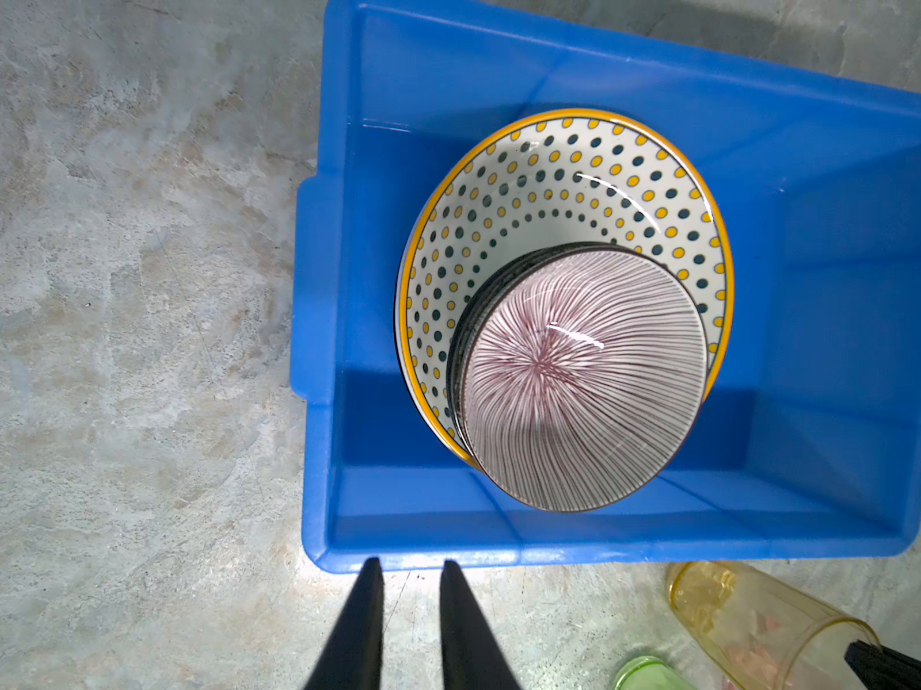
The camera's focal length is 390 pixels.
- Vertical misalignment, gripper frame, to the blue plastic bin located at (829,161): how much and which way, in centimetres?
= 8.0 up
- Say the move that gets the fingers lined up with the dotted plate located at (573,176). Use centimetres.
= 10.2 to the right, 7.3 up
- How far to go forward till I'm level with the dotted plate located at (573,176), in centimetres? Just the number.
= 19.4
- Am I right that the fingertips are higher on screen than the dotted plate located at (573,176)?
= no
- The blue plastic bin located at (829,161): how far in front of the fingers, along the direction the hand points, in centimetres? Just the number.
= 21.8
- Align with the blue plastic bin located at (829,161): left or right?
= right
